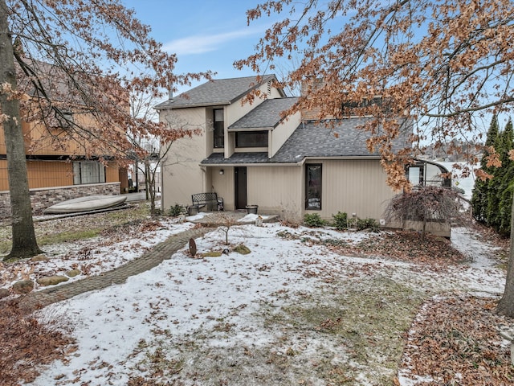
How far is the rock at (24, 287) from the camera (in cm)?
550.4
